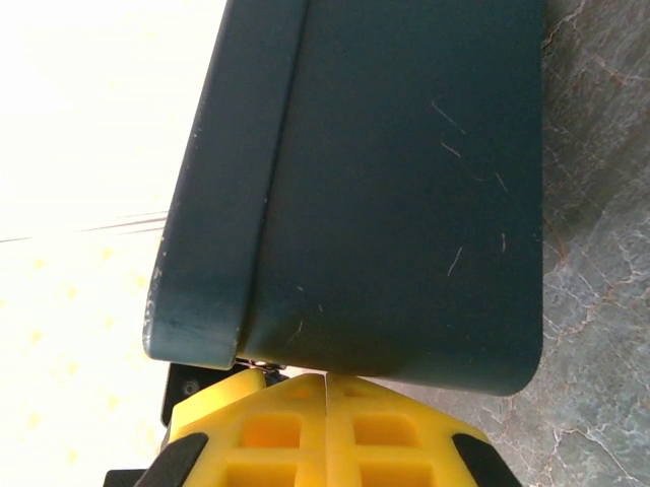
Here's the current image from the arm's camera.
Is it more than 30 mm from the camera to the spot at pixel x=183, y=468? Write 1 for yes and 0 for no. 1
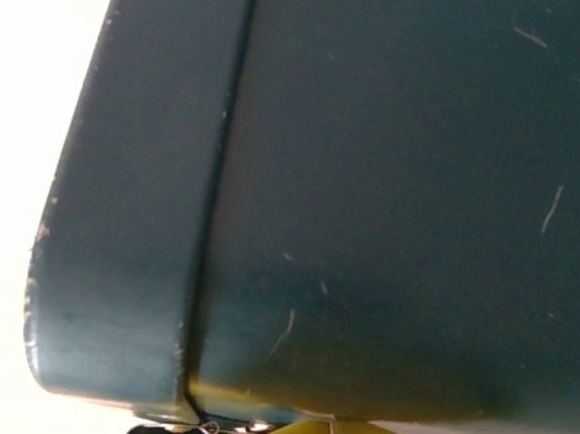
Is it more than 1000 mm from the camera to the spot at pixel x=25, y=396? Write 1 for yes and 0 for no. 0
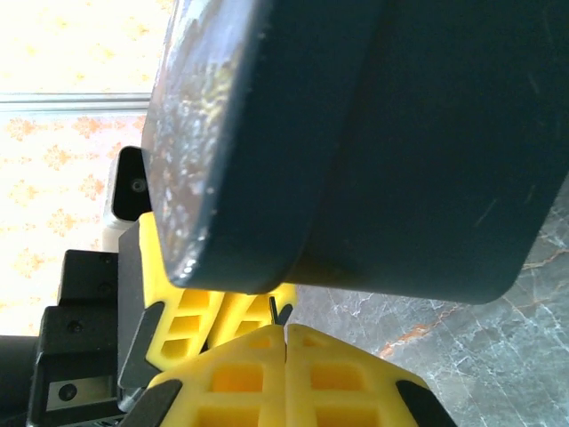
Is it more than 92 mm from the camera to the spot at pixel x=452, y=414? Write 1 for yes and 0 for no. 1
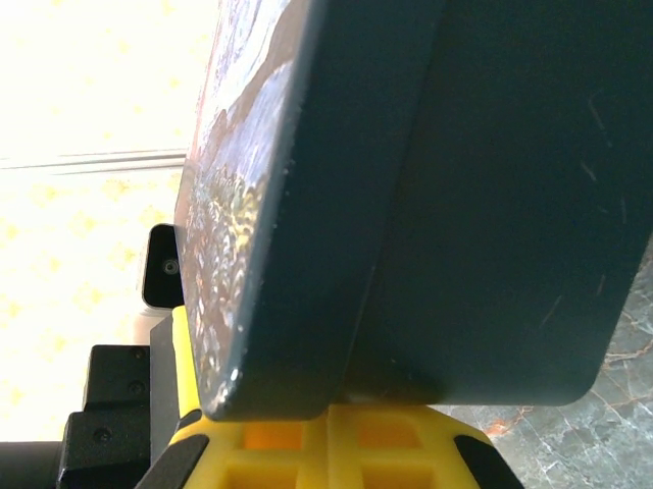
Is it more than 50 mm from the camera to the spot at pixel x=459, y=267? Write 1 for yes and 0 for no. 1
